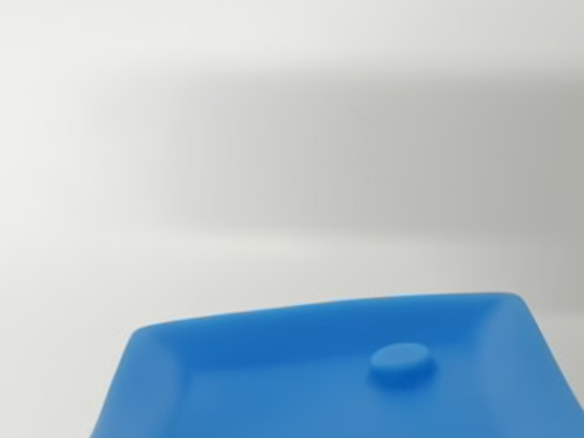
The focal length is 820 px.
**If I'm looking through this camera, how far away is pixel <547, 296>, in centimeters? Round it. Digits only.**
24

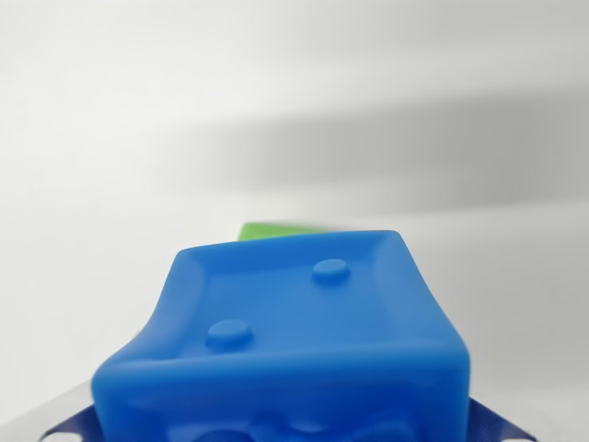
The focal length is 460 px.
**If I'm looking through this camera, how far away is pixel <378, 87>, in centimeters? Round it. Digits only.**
27

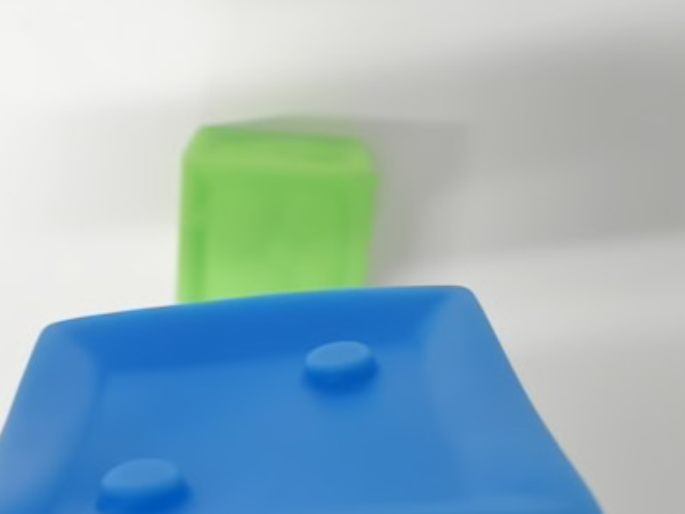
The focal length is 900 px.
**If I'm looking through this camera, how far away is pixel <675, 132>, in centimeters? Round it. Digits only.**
30

